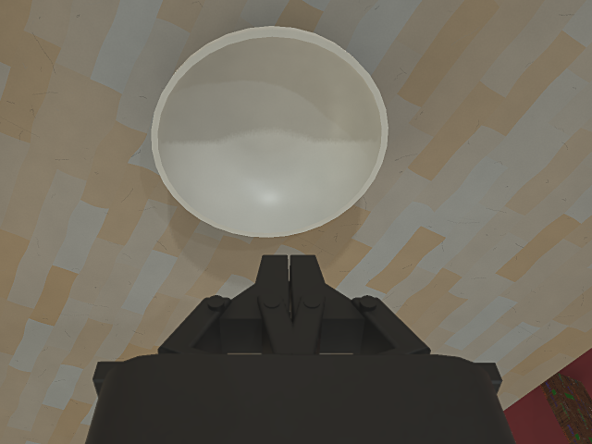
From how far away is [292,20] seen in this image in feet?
0.833

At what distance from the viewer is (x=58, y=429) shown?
44.7 cm

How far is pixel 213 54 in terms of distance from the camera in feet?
0.793

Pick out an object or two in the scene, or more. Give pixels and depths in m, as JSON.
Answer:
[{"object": "bowl", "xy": [269, 131], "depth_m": 0.284}]

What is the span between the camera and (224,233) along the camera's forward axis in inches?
12.98

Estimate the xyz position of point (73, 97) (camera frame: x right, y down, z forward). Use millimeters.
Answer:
(-112, -62, 267)

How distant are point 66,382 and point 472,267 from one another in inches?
12.16

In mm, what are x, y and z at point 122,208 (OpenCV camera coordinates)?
(-101, -8, 312)

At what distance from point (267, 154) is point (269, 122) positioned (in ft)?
0.062

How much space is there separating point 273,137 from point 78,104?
0.331 feet

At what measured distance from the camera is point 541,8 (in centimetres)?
26.2

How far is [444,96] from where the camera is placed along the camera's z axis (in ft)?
0.937

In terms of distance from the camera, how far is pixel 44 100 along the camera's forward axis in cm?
26.6

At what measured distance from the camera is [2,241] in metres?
0.319

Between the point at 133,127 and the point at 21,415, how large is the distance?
11.49 inches
